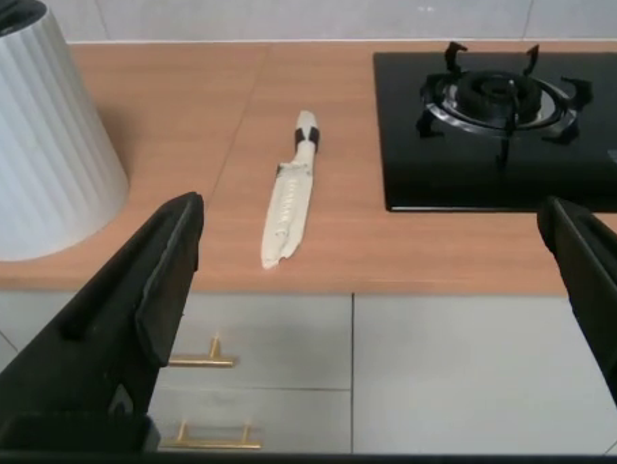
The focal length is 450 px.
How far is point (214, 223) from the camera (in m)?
0.432
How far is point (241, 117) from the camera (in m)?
0.569
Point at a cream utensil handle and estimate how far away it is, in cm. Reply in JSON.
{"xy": [212, 361], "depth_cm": 53.5}
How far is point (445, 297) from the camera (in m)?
0.433
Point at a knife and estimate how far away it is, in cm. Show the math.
Location: (294, 183)
Opposite edges: (275, 187), (310, 194)
Apparent size = √((310 - 275)² + (194 - 187)²) = 36 px
Actual size ≈ 3.5 cm
Distance = focal length · actual size / apparent size = 450 · 3.5 / 36 = 43.8 cm
